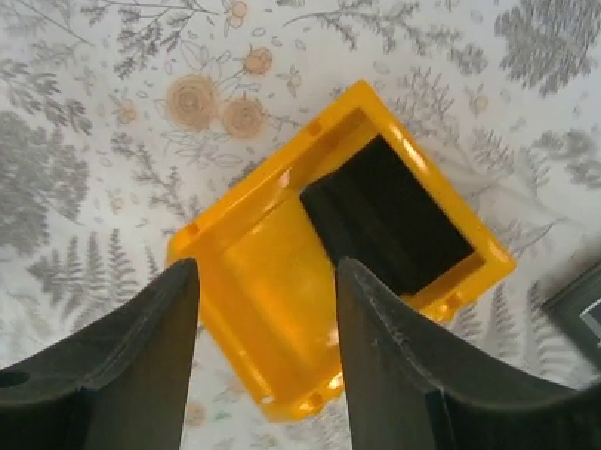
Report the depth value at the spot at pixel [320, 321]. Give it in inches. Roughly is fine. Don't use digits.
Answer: Fifteen inches
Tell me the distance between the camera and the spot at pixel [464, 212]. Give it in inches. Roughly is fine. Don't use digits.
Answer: Eleven inches
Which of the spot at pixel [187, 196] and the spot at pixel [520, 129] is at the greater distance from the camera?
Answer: The spot at pixel [187, 196]
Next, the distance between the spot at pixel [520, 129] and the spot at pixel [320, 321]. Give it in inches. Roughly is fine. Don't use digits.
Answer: Seven inches
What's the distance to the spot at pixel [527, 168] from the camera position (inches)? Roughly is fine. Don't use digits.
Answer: Fourteen inches
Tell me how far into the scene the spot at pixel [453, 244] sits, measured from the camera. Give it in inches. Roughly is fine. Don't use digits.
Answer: Fourteen inches
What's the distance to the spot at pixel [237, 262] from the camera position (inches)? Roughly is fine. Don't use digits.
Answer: Sixteen inches
